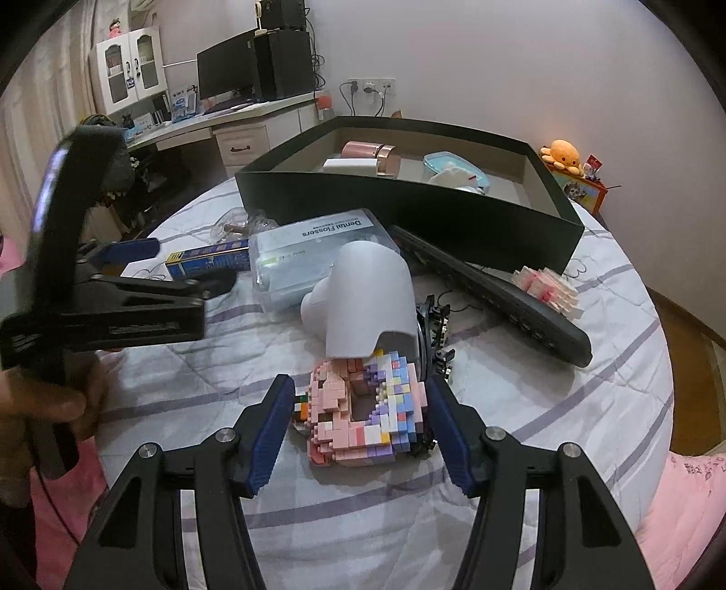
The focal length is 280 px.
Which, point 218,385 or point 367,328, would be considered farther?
point 218,385

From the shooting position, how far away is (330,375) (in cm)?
11.8

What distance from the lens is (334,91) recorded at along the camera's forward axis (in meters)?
1.127

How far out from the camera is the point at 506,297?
13.5 cm

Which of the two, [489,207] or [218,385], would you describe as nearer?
[218,385]

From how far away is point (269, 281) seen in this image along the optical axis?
0.510ft

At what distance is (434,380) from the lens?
0.349 ft

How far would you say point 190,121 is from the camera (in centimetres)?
110.4

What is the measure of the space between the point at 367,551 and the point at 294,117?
1.389 metres

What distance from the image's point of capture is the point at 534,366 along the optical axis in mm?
136

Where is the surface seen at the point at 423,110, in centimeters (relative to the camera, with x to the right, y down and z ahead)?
(31.6, -97.5, 107.1)

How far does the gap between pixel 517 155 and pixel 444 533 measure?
41.0 cm

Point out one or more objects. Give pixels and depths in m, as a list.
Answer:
- black remote (495, 291): 0.137 m

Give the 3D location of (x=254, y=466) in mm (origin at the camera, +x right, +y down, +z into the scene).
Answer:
(-29, 44, 67)

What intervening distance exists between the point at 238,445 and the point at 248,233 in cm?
18.1

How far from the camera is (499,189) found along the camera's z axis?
11.21 inches

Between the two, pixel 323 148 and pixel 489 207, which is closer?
pixel 489 207

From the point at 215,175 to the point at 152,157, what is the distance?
687 millimetres
